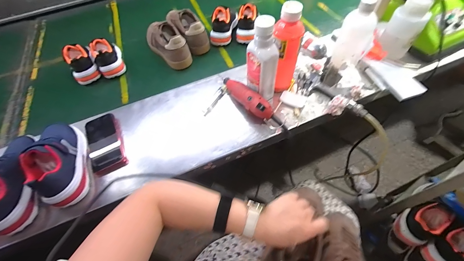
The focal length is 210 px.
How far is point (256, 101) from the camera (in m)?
0.516
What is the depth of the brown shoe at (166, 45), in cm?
72.4
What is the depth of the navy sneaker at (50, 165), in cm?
45.4
